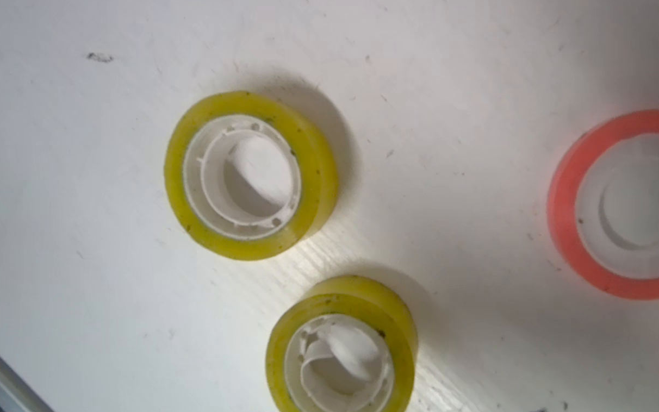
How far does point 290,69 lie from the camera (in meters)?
0.122

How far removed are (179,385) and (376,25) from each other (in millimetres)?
139

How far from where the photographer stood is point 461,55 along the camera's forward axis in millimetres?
107

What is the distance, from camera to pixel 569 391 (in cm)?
10.6

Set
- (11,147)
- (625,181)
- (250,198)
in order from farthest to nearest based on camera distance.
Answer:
1. (11,147)
2. (250,198)
3. (625,181)

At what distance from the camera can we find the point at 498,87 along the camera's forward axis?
0.104 m

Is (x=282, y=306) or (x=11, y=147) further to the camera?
(x=11, y=147)

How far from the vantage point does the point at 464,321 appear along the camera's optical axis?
0.114 metres

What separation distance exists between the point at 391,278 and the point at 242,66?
80mm

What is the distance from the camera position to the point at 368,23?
0.373 feet

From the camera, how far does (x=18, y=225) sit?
0.159 m

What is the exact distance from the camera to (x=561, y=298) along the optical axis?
104 mm

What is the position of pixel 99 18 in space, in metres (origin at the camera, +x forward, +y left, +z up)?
(0.139, 0.073, 0.057)

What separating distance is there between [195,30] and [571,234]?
131 mm

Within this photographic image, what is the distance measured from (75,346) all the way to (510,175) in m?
0.172

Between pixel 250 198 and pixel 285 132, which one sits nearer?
pixel 285 132

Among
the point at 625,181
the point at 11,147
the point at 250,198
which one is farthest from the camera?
the point at 11,147

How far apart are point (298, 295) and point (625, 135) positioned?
11.2cm

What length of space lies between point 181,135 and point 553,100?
10.9 centimetres

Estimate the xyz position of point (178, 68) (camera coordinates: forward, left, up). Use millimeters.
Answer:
(133, 48, 41)

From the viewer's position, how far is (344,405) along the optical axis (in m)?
0.118

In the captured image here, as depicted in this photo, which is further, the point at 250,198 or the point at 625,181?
the point at 250,198

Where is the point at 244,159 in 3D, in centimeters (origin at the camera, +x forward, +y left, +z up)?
(12.9, 2.6, 1.4)
